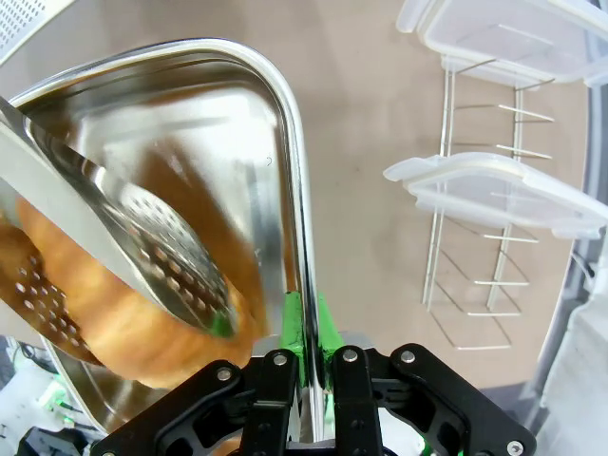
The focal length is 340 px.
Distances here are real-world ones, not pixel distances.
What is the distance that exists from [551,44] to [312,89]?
0.241m

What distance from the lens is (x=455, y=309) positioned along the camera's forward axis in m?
0.393

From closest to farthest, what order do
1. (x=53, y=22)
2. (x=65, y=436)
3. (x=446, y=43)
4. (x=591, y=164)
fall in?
(x=446, y=43) < (x=53, y=22) < (x=65, y=436) < (x=591, y=164)

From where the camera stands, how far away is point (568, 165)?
33.2 cm

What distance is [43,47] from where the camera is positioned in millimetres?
316

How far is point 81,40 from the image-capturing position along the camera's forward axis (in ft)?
1.036

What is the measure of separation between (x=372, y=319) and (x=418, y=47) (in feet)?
1.026

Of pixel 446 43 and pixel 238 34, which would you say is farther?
pixel 238 34

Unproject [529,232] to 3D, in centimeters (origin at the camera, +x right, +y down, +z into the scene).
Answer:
(27.4, -0.5, 36.1)

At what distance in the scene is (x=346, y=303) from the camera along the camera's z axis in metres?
0.396

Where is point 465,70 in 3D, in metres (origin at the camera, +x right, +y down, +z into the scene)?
(0.172, -0.177, 0.313)

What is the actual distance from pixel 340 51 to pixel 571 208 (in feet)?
0.854

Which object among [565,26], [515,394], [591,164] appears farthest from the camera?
[515,394]

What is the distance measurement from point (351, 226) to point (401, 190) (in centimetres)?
6.7

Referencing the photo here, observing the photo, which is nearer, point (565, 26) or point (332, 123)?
point (565, 26)

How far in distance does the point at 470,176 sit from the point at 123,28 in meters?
0.393

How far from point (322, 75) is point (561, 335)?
5.777 feet

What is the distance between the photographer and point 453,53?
0.291 metres

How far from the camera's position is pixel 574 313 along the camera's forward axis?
128.0cm

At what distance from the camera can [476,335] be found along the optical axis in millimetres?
403

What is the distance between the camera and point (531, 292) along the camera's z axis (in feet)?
1.254

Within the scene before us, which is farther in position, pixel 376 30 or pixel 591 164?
pixel 591 164

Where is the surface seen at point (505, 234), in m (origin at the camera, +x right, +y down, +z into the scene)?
(0.238, -0.002, 0.363)
